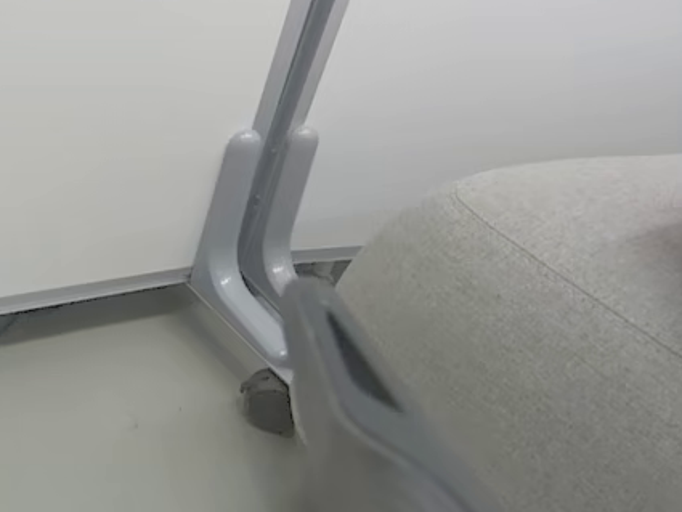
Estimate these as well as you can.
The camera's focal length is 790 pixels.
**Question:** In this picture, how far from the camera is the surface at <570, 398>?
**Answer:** Around 45.8 cm

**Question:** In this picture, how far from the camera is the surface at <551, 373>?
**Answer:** Around 46.6 cm

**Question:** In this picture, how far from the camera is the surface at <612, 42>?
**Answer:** Around 109.1 cm

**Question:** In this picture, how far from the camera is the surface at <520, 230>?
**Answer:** Around 51.8 cm

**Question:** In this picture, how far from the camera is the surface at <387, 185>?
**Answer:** Around 97.8 cm

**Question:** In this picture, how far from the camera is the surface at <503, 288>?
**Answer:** Around 49.7 cm

